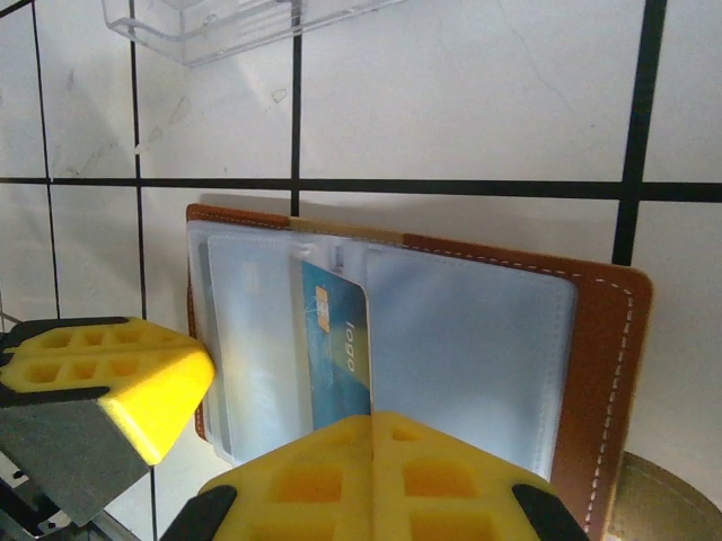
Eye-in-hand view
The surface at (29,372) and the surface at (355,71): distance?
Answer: It comes to 142 millimeters.
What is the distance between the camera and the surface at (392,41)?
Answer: Estimated at 125 millimeters.
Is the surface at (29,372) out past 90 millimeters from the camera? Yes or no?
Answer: Yes.
